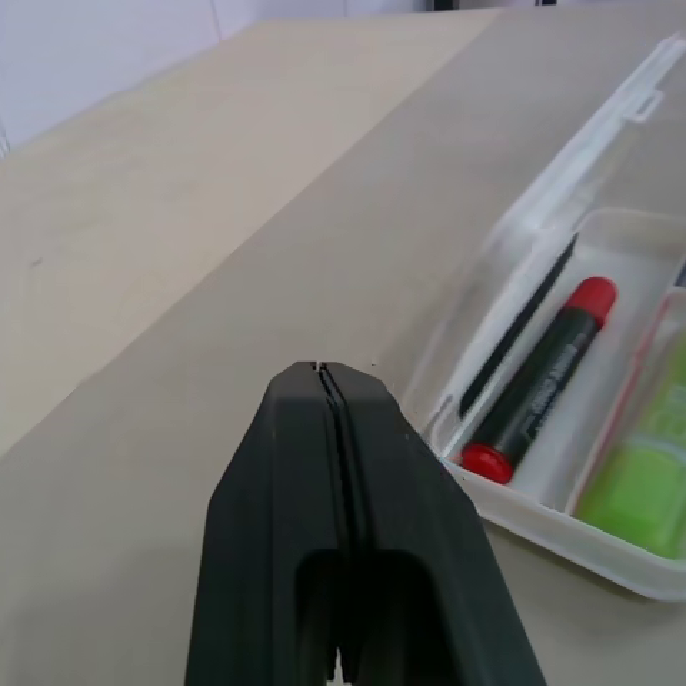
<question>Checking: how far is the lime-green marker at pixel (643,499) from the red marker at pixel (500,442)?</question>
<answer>4.2cm</answer>
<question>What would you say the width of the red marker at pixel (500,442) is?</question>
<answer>1.6cm</answer>
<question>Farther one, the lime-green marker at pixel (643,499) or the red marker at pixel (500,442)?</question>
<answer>the red marker</answer>
